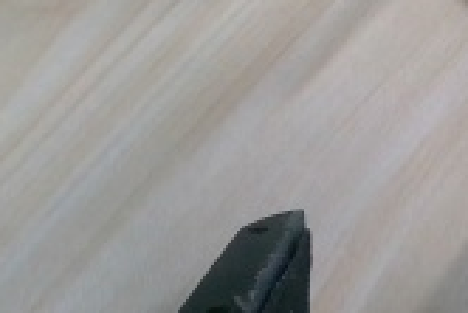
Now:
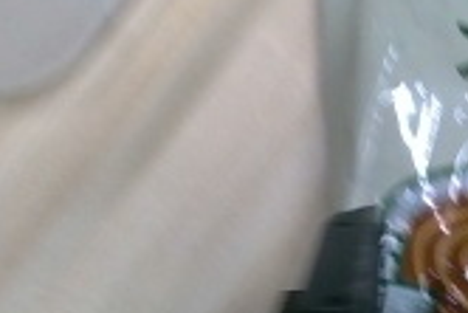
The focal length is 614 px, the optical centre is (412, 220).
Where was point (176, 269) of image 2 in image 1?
[364, 132]
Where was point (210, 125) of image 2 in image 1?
[395, 23]
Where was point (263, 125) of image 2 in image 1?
[440, 30]
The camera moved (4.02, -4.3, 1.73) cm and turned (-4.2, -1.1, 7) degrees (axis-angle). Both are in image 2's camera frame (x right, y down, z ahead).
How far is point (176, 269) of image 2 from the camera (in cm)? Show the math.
Same point in image 1: (364, 132)
Lens distortion: small
With the camera's turn undone = (364, 132) rotated by (4.2, 1.1, -7) degrees = (362, 92)
Disparity in x = 362 - 176 = 186 px
Pixels from centre = 362 - 412 = -50 px
Depth = (focal length × move right - pixels from centre × move ahead) / disparity = (614 × 4.02 - (-50) × 1.73) / 186 = (2468.28 - (-86.5)) / 186 = 2554.78 / 186 = 13.7 cm
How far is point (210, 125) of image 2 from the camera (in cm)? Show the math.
Same point in image 1: (395, 23)
Lens distortion: small
With the camera's turn undone = (395, 23) rotated by (4.2, 1.1, -7) degrees = (379, -25)
Disparity in x = 379 - 210 = 169 px
Pixels from centre = 379 - 412 = -33 px
Depth = (focal length × move right - pixels from centre × move ahead) / disparity = (614 × 4.02 - (-33) × 1.73) / 169 = (2468.28 - (-57.09)) / 169 = 2525.37 / 169 = 14.9 cm
